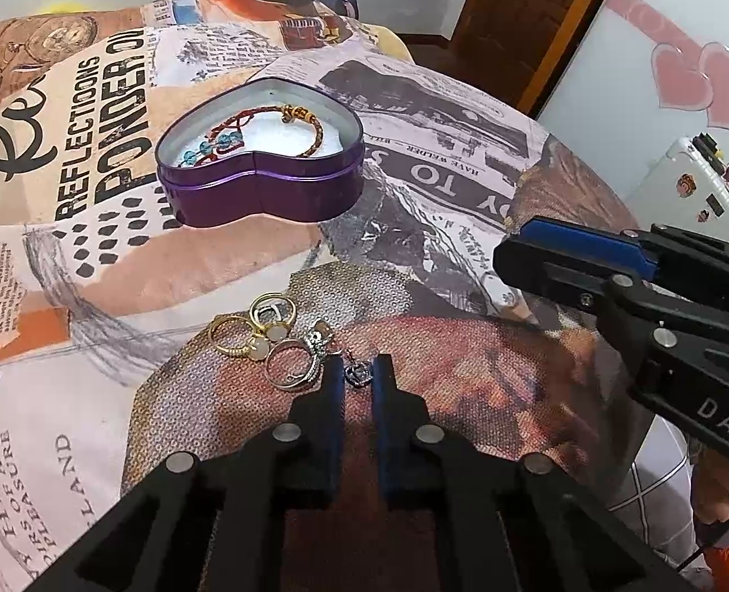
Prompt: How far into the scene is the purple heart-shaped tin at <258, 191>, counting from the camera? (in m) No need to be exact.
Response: About 0.15 meters.

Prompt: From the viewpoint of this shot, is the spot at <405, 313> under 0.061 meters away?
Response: no

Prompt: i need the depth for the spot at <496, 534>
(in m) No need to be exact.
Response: Depth: 0.05 meters.

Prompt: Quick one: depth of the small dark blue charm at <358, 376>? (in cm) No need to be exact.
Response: Roughly 12 centimeters from the viewpoint.

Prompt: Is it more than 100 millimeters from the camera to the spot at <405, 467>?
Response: no

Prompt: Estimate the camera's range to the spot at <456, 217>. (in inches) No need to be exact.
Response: Around 7 inches.

